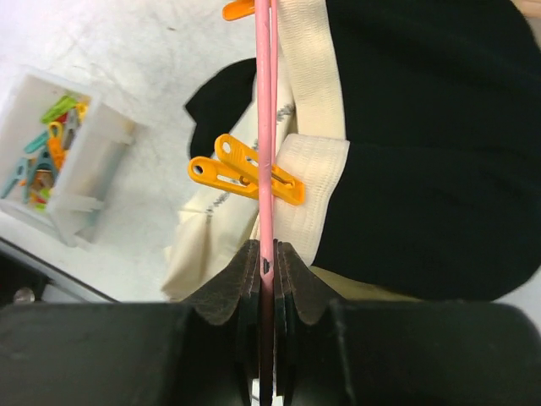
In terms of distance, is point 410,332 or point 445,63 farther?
point 445,63

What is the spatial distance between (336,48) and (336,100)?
0.036 metres

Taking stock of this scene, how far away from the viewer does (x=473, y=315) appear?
0.106 feet

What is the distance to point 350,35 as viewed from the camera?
23.1 centimetres

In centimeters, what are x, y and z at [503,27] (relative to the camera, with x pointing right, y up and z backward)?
(17.0, 12.6, -23.9)

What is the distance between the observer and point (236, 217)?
24.2 centimetres

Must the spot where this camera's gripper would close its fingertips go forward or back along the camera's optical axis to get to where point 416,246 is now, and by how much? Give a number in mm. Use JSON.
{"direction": "forward", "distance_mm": 56}

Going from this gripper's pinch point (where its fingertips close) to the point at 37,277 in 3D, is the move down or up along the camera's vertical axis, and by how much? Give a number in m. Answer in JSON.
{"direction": "down", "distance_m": 0.079}

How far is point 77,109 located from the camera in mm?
414

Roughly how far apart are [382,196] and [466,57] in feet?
0.372

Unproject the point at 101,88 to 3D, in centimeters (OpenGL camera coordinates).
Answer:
(-22.6, 15.3, -44.6)

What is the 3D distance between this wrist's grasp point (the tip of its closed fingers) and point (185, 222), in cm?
14.0

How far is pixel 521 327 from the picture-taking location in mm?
32

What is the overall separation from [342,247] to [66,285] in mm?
382

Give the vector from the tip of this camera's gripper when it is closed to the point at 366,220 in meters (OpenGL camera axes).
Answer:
(0.065, 0.007, -0.061)

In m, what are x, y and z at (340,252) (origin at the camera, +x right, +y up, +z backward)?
(0.045, -0.032, -0.211)

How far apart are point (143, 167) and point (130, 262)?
11.8 centimetres

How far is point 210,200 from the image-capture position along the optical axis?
0.885 ft

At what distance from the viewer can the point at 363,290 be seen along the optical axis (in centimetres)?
21.2

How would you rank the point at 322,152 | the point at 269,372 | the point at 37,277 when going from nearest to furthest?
the point at 269,372 < the point at 322,152 < the point at 37,277

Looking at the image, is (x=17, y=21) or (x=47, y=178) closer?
(x=47, y=178)

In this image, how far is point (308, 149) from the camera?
0.723 feet

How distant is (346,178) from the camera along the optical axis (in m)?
0.216

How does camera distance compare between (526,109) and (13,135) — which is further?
(13,135)

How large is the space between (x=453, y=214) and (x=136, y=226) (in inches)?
13.55

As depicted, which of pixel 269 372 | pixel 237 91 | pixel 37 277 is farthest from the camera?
pixel 37 277

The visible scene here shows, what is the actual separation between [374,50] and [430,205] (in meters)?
0.115
